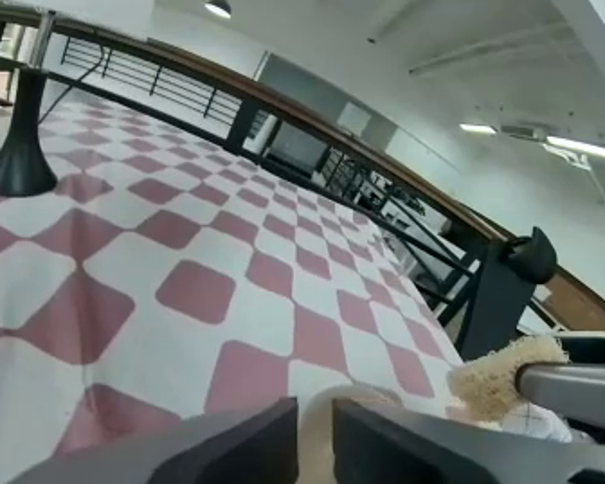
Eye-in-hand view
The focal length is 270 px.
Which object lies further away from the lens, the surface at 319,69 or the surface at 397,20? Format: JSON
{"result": "surface at 319,69"}

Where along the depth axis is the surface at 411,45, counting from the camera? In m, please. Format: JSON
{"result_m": 4.67}

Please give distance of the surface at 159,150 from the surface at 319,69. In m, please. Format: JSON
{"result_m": 6.60}

